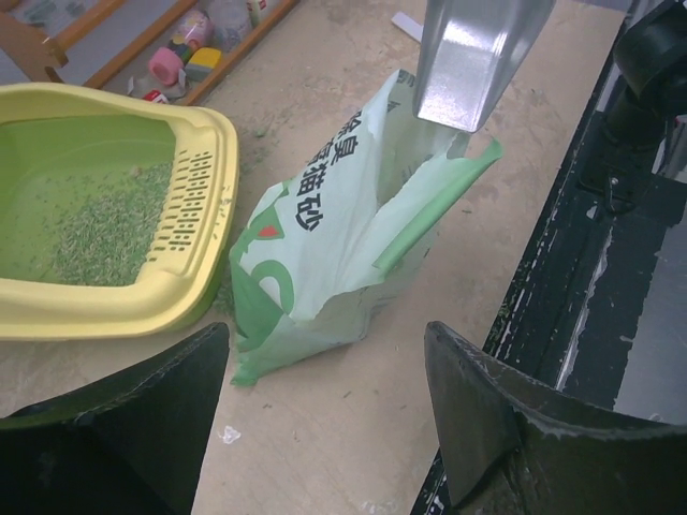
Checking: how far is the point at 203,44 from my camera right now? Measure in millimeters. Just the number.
639

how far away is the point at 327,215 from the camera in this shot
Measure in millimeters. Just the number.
296

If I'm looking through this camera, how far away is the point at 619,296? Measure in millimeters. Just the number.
419

